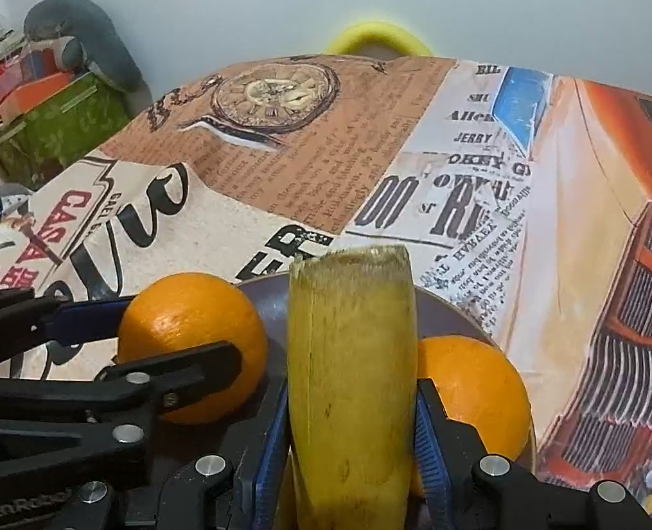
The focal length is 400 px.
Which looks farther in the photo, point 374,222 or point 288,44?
point 288,44

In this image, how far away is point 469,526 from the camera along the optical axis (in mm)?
60

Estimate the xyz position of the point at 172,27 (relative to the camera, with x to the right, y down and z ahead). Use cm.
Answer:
(-53.4, -82.2, 112.0)

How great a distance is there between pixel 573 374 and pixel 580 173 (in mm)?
158

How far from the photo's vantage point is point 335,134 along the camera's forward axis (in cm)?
34.0

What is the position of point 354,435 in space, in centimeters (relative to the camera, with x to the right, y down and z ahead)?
(0.7, 4.3, 9.3)

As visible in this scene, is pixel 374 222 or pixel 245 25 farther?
pixel 245 25

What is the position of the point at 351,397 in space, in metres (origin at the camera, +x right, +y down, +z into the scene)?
(0.006, 0.033, 0.095)

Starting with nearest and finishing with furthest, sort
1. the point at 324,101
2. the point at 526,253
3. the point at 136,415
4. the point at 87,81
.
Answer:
the point at 136,415 < the point at 526,253 < the point at 324,101 < the point at 87,81

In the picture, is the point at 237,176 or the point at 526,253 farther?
the point at 237,176

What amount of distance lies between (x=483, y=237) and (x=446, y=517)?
0.195 metres

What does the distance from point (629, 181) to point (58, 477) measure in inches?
13.08

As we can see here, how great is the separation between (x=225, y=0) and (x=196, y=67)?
27.5 cm

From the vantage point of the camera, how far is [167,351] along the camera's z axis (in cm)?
13.9

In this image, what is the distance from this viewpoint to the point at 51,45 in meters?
1.025

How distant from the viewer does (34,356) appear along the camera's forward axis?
8.48 inches

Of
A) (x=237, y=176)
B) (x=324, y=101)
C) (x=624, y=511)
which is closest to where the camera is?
(x=624, y=511)

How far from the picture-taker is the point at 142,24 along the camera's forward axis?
1125 mm

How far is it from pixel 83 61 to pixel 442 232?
1.503m

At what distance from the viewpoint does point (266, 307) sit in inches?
8.17

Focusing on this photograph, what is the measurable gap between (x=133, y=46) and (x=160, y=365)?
1533mm

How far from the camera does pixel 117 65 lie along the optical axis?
3.804 feet

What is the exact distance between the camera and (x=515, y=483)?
0.064m
